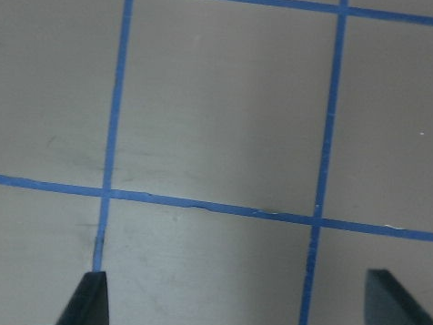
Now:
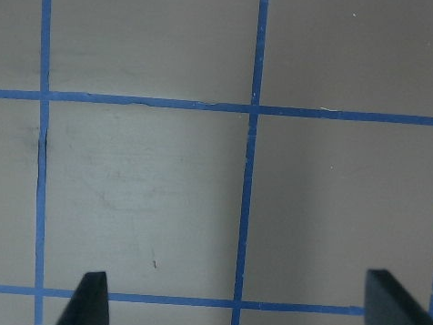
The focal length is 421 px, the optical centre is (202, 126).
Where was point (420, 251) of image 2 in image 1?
out of view
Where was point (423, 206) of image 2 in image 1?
out of view
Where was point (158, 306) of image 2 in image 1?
out of view
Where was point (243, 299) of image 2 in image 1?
out of view
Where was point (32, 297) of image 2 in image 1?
out of view
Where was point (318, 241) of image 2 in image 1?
out of view
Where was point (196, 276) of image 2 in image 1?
out of view
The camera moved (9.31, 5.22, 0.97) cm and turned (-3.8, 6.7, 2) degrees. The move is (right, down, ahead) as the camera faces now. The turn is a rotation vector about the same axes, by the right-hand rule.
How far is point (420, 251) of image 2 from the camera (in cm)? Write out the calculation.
Match in image 1: out of view, so can't triangulate
Estimated depth ≈ 50.6 cm
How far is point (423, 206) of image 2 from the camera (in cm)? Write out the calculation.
Match in image 1: out of view, so can't triangulate
Estimated depth ≈ 49.9 cm
